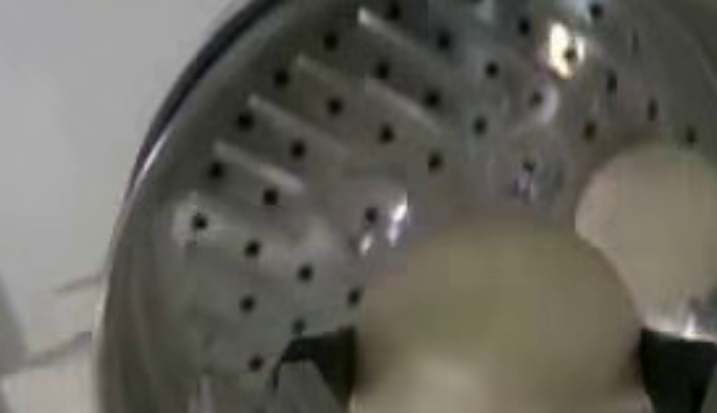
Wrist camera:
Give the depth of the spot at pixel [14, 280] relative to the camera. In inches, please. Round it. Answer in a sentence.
Along the camera's viewing axis, the spot at pixel [14, 280] is 20 in out.
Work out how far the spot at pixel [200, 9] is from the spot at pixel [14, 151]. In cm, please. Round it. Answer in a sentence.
The distance from the spot at pixel [200, 9] to the spot at pixel [14, 151] is 12 cm.
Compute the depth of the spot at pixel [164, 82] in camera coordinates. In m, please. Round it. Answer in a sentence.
From where the picture was taken, the spot at pixel [164, 82] is about 0.48 m away.
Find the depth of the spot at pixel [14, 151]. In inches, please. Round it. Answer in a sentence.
The distance from the camera to the spot at pixel [14, 151] is 19 in.
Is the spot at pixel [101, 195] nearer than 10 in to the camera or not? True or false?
false
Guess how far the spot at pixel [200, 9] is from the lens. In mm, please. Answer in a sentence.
In this image, the depth of the spot at pixel [200, 9] is roughly 465 mm.
